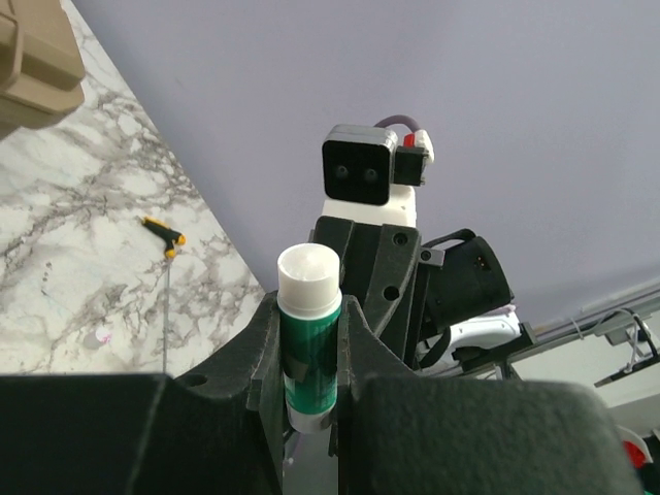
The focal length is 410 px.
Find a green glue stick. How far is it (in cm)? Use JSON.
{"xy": [307, 267], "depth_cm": 11.1}
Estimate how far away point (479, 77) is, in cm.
67.1
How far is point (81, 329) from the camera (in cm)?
45.7
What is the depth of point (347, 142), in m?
0.230
